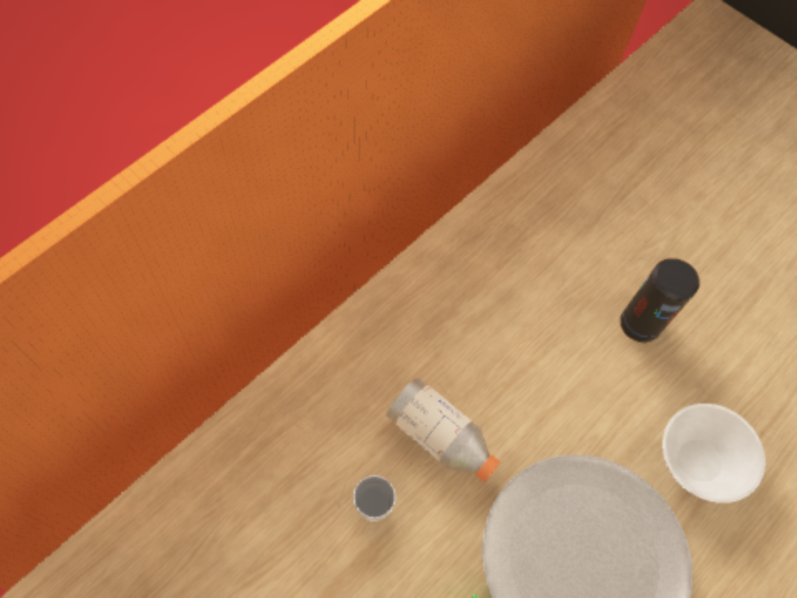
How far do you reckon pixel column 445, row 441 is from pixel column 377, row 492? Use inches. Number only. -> 4
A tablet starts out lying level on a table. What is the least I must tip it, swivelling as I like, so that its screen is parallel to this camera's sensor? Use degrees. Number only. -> 26
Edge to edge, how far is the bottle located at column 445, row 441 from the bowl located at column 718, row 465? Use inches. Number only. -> 7
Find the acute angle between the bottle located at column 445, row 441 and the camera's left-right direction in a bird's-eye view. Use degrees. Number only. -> 41
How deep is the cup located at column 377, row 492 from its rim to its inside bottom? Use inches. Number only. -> 2
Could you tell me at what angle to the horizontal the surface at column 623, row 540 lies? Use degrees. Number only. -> 0
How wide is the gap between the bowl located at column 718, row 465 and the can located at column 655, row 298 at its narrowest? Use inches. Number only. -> 4
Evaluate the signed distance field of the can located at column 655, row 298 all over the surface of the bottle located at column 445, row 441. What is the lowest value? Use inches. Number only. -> 9
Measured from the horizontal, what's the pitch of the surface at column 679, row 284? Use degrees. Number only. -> 1
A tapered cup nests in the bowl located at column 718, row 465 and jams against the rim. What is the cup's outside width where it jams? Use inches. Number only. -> 4
